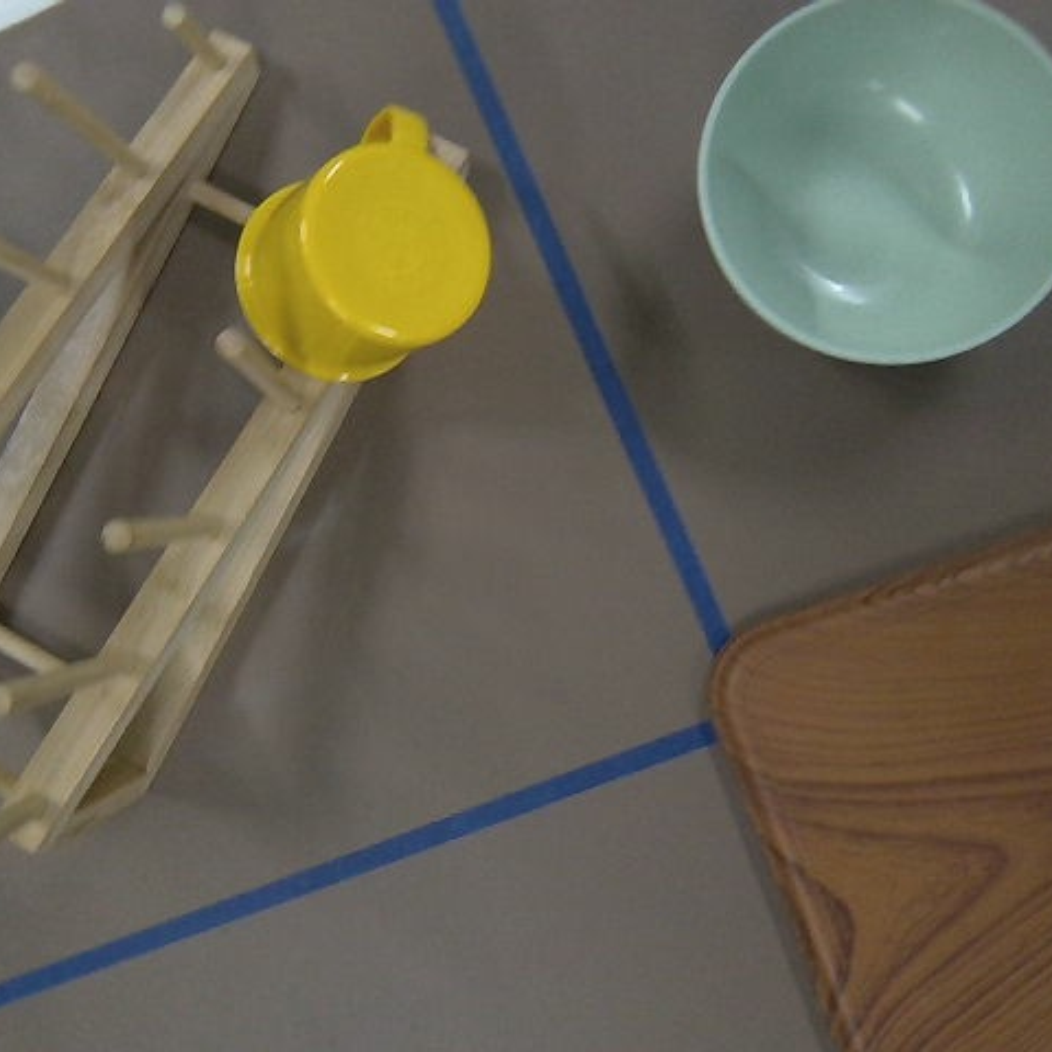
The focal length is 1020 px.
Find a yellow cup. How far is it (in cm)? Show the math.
Position in the image: (364, 246)
Edges: (305, 182), (431, 345)
Size in pixels = √((431 - 305)² + (345 - 182)²) = 206 px
True size ≈ 6.3 cm
Depth = focal length · true size / size in pixels = 1020 · 6.3 / 206 = 31.2 cm
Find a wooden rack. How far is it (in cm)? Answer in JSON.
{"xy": [176, 608], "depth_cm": 36.2}
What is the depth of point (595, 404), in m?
0.422
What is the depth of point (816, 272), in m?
0.407
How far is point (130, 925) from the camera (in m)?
0.442
